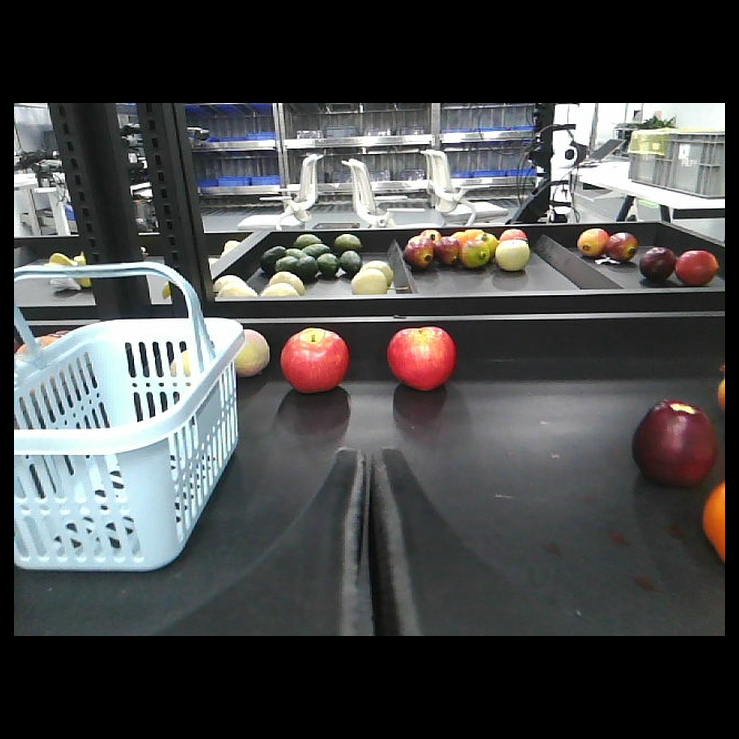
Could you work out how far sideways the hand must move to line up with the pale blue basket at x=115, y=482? Left 19.4 cm.
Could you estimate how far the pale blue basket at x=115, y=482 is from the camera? 43.7 cm.
